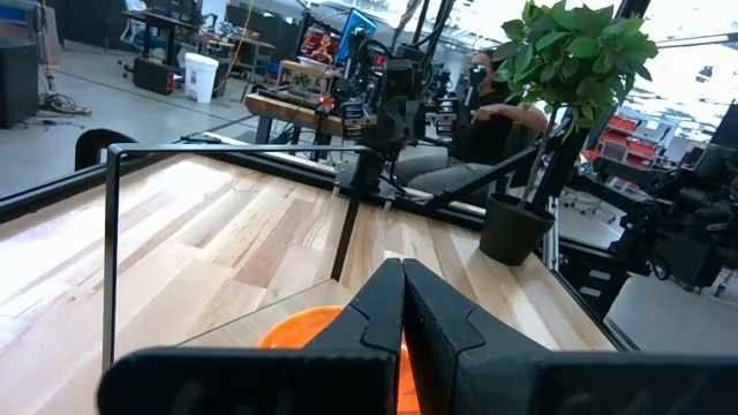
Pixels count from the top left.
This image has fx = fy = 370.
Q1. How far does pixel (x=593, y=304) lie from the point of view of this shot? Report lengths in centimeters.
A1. 82.7 centimeters

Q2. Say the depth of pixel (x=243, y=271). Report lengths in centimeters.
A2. 43.0 centimeters

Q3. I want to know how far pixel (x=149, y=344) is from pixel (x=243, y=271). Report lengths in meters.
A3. 0.139 meters

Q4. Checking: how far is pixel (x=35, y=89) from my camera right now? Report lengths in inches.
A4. 119.4 inches

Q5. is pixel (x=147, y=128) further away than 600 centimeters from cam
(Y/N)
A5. N

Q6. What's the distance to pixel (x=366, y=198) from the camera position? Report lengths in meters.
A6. 0.770 meters

